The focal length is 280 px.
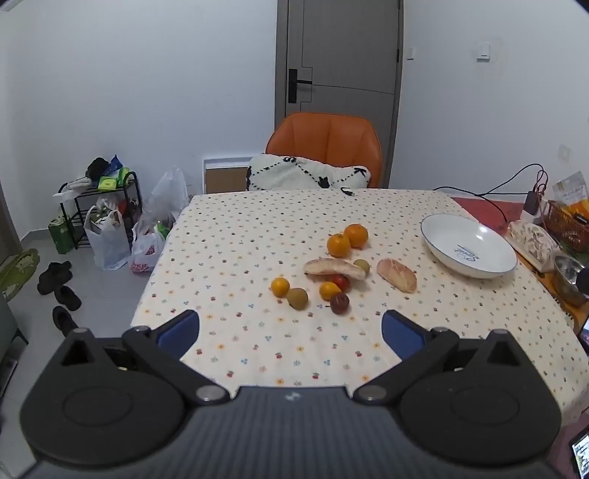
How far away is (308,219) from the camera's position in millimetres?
570

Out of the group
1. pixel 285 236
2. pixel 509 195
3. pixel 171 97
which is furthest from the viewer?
pixel 171 97

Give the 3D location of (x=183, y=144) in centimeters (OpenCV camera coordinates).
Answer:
(-76.0, -65.9, 172.2)

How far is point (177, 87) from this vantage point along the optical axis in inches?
59.59

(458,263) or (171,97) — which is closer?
(458,263)

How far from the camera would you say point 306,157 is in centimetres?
115.2

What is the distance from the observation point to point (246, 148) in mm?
1820

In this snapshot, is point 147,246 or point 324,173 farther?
point 147,246

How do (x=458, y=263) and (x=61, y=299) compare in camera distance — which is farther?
(x=61, y=299)

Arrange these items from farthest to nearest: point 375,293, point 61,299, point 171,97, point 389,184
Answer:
1. point 389,184
2. point 171,97
3. point 61,299
4. point 375,293

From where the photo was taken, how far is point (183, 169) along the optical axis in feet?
5.923

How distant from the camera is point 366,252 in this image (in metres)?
0.470

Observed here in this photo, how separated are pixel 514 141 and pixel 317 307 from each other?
1161 millimetres

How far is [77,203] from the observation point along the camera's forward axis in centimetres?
170.0

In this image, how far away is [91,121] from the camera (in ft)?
4.814

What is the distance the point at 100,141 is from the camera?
1.563 m

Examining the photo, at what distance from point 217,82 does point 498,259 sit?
179.3 centimetres

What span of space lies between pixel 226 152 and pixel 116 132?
84.7 centimetres

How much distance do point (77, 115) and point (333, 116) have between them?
182.3cm

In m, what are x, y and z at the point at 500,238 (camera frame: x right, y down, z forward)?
(0.433, -0.006, 0.462)

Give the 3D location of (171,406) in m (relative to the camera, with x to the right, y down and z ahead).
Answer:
(-0.028, 0.038, 0.050)

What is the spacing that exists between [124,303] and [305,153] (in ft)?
4.151

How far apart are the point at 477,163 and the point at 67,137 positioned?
268.5 cm
